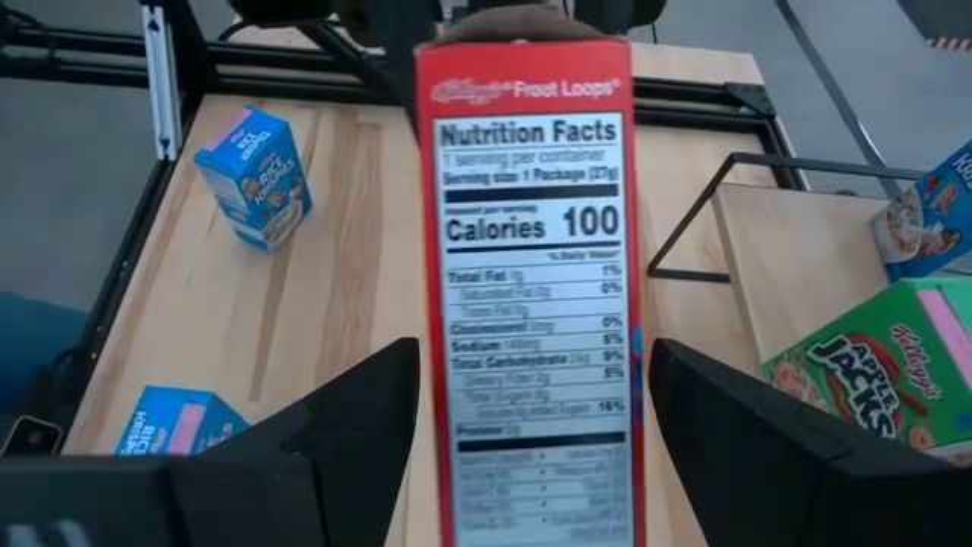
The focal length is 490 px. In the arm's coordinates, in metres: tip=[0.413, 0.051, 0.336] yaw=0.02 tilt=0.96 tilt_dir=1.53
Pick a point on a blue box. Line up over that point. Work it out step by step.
Blue box: at (922, 227)
Spot straight below the gripper: (540, 360)
Offset right in the picture ≈ 0.321 m
Offset up in the picture ≈ 0.188 m
Picture right, in the arm's axes = (cos(yaw), sin(yaw)) = (cos(0.02), sin(0.02)) = (1.000, 0.020)
Picture up, in the arm's axes = (-sin(yaw), cos(yaw)) = (-0.020, 1.000)
Move = offset right × picture right + offset up × picture up = 0.321 × (1.000, 0.020) + 0.188 × (-0.020, 1.000) = (0.317, 0.194) m
Target = tip + move = (0.413, 0.051) + (0.317, 0.194) = (0.730, 0.245) m
Distance to move = √(0.317² + 0.194²) = 0.372 m
Lined up before moving (within 0.02 m)? 0.372 ≥ 0.02, so no
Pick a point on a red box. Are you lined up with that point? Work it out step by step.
Red box: at (524, 104)
Spot straight below the gripper: (540, 360)
Offset right in the picture ≈ -0.007 m
Offset up in the picture ≈ 0.037 m
Picture right, in the arm's axes = (cos(yaw), sin(yaw)) = (cos(0.02), sin(0.02)) = (1.000, 0.020)
Picture up, in the arm's axes = (-sin(yaw), cos(yaw)) = (-0.020, 1.000)
Move = offset right × picture right + offset up × picture up = -0.007 × (1.000, 0.020) + 0.037 × (-0.020, 1.000) = (-0.008, 0.037) m
Target = tip + move = (0.413, 0.051) + (-0.008, 0.037) = (0.405, 0.088) m
Distance to move = √((-0.008)² + 0.037²) = 0.038 m
Lined up (within 0.02 m)? 0.038 ≥ 0.02, so no
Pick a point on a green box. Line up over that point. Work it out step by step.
Green box: at (878, 369)
Spot straight below the gripper: (540, 360)
Offset right in the picture ≈ 0.194 m
Offset up in the picture ≈ 0.054 m
Picture right, in the arm's axes = (cos(yaw), sin(yaw)) = (cos(0.02), sin(0.02)) = (1.000, 0.020)
Picture up, in the arm's axes = (-sin(yaw), cos(yaw)) = (-0.020, 1.000)
Move = offset right × picture right + offset up × picture up = 0.194 × (1.000, 0.020) + 0.054 × (-0.020, 1.000) = (0.193, 0.058) m
Target = tip + move = (0.413, 0.051) + (0.193, 0.058) = (0.606, 0.109) m
Distance to move = √(0.193² + 0.058²) = 0.202 m
Lined up before moving (within 0.02 m)? 0.202 ≥ 0.02, so no
